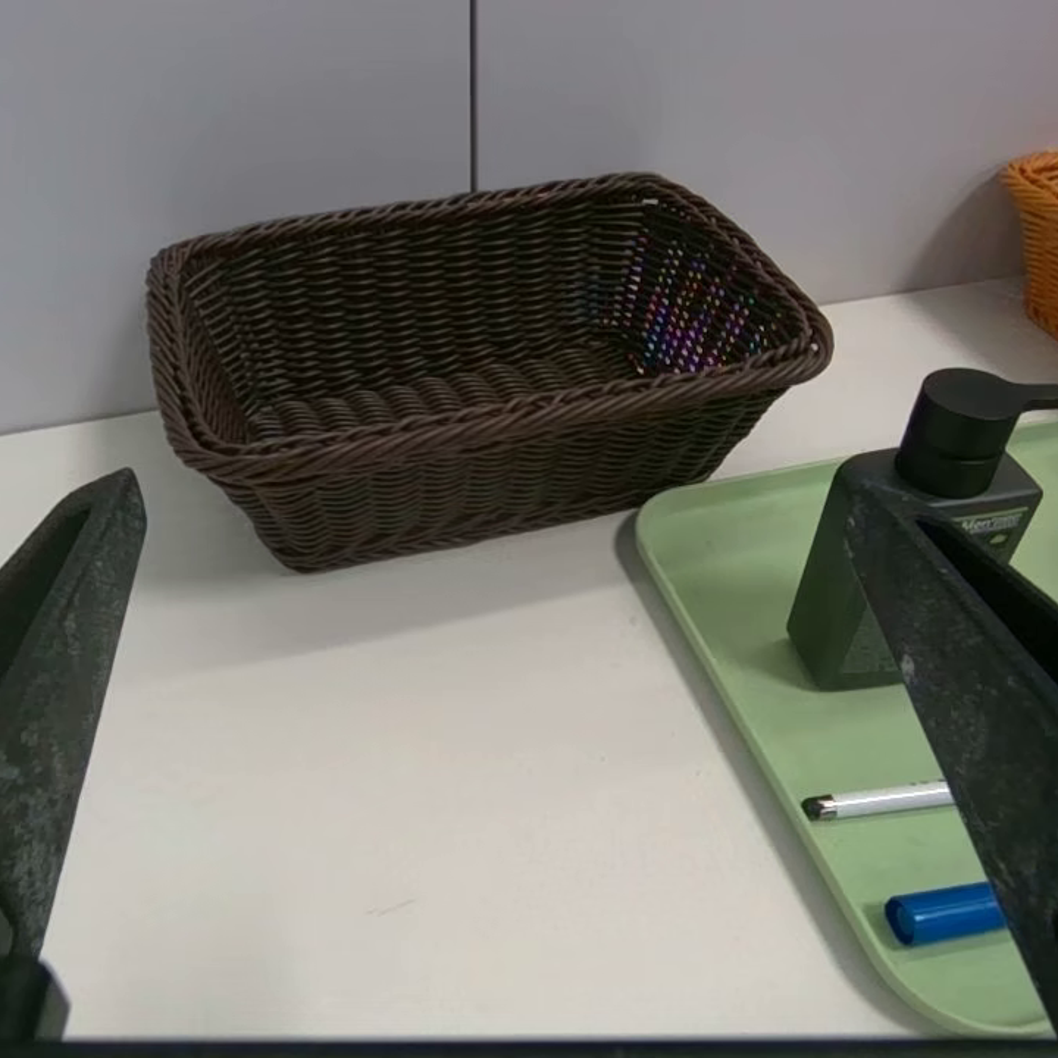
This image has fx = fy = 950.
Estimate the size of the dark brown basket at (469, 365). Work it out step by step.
Actual size ≈ 29.3 cm
Opposite edges: (164, 419), (810, 302)
Size in pixels = √((810 − 164)² + (419 − 302)²) = 657 px
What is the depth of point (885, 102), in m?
0.537
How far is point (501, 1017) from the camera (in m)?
0.306
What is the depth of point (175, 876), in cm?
34.8
